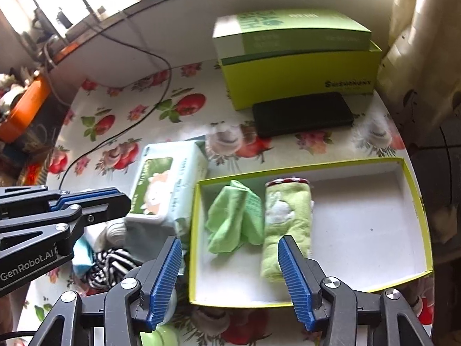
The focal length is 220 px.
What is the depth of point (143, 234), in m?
0.243
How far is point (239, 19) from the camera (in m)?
0.288
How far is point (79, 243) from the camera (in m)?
0.297
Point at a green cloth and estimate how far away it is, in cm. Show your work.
Pixel: (235, 219)
Opposite edges: (228, 185), (238, 248)
Span in pixels = √((238 - 228)² + (248 - 185)²) = 64 px
Real span ≈ 7.4 cm
Depth = focal length × real span / span in pixels = 220 × 7.4 / 64 = 25.4 cm
